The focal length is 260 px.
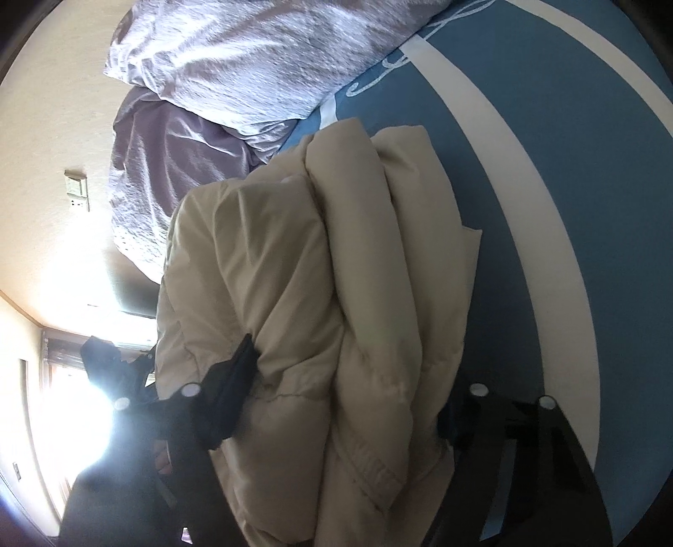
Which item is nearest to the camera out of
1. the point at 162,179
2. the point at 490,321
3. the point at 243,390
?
the point at 243,390

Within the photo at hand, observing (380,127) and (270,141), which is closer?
(380,127)

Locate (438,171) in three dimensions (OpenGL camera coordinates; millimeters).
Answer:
(43, 44, -97)

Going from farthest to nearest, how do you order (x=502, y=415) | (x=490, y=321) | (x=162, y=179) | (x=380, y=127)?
(x=162, y=179), (x=380, y=127), (x=490, y=321), (x=502, y=415)

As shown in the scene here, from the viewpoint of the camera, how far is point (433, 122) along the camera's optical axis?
0.473 ft

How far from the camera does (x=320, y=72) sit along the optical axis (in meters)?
0.214

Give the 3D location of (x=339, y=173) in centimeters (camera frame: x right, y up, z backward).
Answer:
(0.1, 3.8, -9.0)

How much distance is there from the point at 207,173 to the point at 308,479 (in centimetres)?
43.3

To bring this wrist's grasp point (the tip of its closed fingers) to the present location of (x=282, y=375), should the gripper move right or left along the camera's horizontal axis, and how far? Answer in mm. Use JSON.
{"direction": "left", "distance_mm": 20}

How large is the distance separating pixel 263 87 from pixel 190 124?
16.8 centimetres

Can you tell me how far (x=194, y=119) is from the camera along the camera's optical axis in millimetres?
305

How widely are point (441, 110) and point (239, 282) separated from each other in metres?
0.164

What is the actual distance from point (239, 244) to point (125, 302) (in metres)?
1.470

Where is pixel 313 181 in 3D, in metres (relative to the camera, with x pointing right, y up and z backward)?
(-0.009, 0.038, -0.100)

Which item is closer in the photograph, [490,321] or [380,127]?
[490,321]

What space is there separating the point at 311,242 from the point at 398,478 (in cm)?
9.1

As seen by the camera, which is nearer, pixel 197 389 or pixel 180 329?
pixel 197 389

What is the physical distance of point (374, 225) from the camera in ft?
0.274

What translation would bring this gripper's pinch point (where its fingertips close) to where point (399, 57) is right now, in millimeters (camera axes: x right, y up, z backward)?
(60, 249, -52)

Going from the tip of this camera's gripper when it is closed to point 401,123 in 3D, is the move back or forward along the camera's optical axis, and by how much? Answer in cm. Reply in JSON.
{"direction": "forward", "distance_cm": 3.8}

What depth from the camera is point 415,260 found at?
0.090 meters

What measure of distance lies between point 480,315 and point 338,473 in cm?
9.2

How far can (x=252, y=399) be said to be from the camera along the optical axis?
0.085 m

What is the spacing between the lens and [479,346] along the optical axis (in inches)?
4.20

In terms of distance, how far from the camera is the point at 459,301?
8.5cm

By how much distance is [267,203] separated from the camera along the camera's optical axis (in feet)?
0.297

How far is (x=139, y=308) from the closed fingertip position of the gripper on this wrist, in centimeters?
147.9
